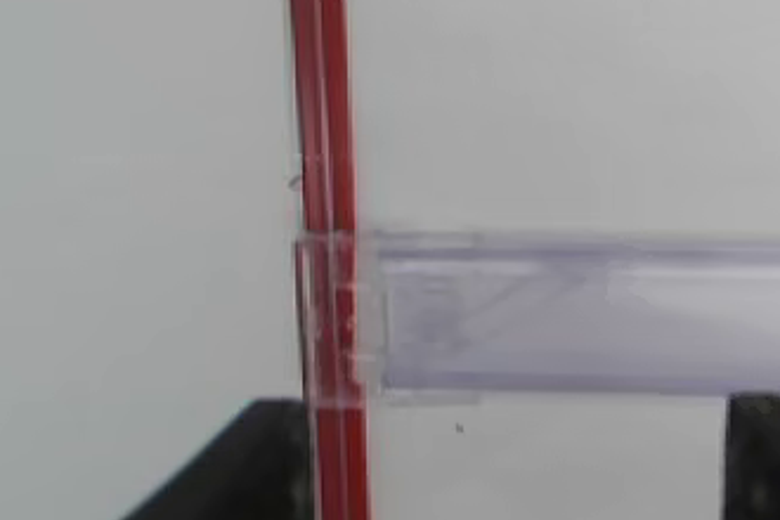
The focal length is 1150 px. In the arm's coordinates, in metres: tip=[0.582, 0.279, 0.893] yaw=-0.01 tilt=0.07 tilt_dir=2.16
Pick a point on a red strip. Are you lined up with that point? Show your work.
Red strip: at (327, 197)
Spot straight below the gripper: (531, 170)
Error right in the picture: about -0.042 m
Error up in the picture: about -0.006 m
Picture right, in the arm's axes = (cos(yaw), sin(yaw)) = (cos(-0.01), sin(-0.01)) = (1.000, -0.010)
Picture up, in the arm's axes = (-sin(yaw), cos(yaw)) = (0.010, 1.000)
Move = error right * picture right + error up * picture up = -0.042 * (1.000, -0.010) + (-0.006) * (0.010, 1.000) = (-0.042, -0.006) m
Target = tip + move = (0.582, 0.279) + (-0.042, -0.006) = (0.540, 0.273) m
Length of the move = sqrt((-0.042)^2 + (-0.006)^2) = 0.042 m
Lined up (within 0.02 m)? 0.042 >= 0.02, so no
